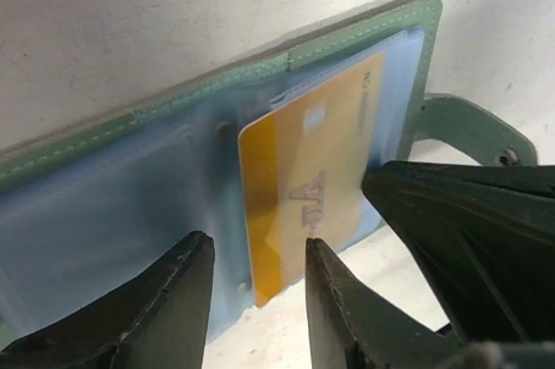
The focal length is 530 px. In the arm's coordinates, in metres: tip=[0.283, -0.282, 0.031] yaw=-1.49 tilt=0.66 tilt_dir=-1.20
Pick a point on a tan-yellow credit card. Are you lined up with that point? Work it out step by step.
Tan-yellow credit card: at (305, 146)
Going straight down, the gripper lands at: (226, 214)
Gap right in the image ≈ 0.026 m
Gap up in the image ≈ 0.018 m
Image right, in the arm's axes = (cos(yaw), sin(yaw)) = (cos(-1.49), sin(-1.49)) = (0.081, -0.997)
Image up, in the arm's axes = (-sin(yaw), cos(yaw)) = (0.997, 0.081)
Move = gap right × image right + gap up × image up = 0.026 × (0.081, -0.997) + 0.018 × (0.997, 0.081) = (0.020, -0.024) m
Goal = tip + move = (0.283, -0.282) + (0.020, -0.024) = (0.303, -0.306) m
Length of the move = √(0.020² + (-0.024)²) = 0.031 m
Lined up (within 0.02 m)? 0.031 ≥ 0.02, so no
